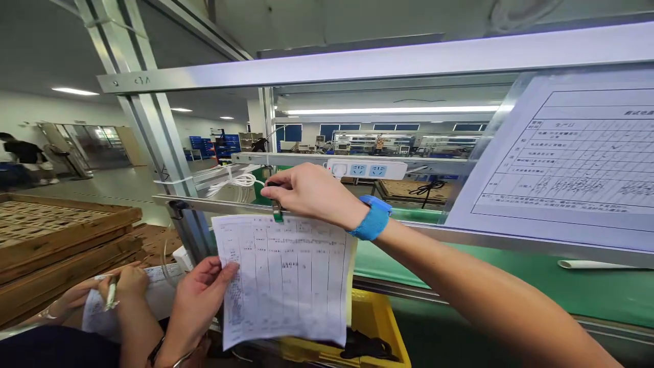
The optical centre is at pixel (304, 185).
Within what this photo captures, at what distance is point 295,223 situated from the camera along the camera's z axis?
241 millimetres

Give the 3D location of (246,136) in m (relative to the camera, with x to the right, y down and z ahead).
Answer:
(-1.615, -1.826, 4.489)

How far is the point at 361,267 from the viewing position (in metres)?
0.325

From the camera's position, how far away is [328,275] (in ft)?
0.869

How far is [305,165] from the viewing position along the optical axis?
0.582ft

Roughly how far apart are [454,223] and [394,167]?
189 mm

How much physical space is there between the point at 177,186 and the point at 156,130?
0.409 ft

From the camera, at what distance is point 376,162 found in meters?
0.358

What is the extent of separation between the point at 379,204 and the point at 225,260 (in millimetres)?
269

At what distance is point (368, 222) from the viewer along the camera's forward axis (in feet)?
0.451

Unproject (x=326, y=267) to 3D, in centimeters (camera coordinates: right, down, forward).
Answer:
(3.7, 17.5, 26.0)

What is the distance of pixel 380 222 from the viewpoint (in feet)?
0.447

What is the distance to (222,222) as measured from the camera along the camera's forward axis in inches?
9.73

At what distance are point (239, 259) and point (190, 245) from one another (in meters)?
0.174

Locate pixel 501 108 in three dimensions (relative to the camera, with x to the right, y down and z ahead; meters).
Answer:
(0.174, -0.090, 0.140)

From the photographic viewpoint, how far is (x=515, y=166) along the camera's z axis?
161mm
